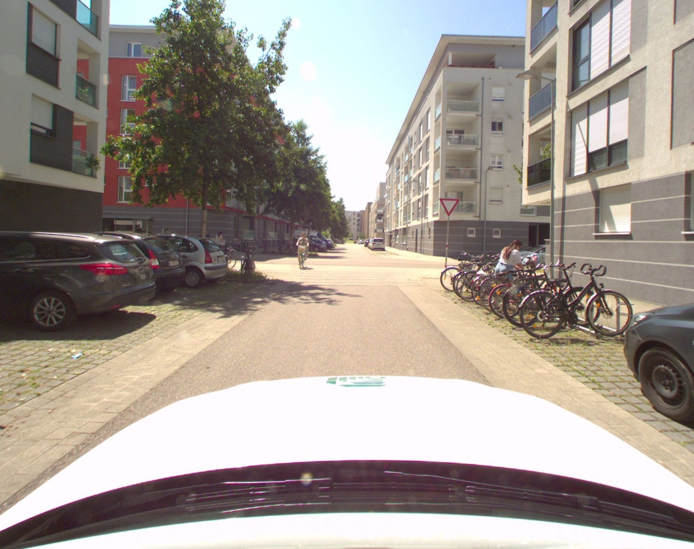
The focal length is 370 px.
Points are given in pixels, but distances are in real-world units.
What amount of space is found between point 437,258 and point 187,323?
985 inches

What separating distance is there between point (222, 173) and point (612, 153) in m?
12.6

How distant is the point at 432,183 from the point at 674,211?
26.0 meters

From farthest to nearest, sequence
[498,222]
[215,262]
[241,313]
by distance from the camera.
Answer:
[498,222] → [215,262] → [241,313]

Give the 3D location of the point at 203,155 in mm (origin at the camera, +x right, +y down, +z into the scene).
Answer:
(-5639, -4615, 14085)

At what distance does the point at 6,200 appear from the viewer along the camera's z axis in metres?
12.6

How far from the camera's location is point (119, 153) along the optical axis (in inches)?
439

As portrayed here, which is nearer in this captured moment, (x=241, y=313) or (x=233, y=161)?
(x=241, y=313)

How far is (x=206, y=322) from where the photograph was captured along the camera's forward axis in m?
6.87

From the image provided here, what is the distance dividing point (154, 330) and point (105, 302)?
857mm

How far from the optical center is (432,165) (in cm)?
3339

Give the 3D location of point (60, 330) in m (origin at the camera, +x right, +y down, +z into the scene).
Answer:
(-4.45, 0.84, 5.89)

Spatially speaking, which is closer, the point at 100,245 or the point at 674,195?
the point at 100,245

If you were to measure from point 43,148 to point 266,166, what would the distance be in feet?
25.3

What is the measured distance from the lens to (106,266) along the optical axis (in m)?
5.90

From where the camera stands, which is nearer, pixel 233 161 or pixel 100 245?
pixel 100 245

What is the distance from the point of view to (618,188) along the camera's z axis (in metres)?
10.00

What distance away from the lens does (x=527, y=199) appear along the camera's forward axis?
590 inches

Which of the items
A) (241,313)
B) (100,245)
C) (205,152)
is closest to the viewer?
(100,245)

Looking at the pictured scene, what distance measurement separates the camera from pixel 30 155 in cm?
1211

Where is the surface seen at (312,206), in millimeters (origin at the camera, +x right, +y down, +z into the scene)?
(-3252, -6256, 33660)

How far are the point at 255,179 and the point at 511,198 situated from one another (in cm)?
2460

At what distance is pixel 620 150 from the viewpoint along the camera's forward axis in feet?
33.1
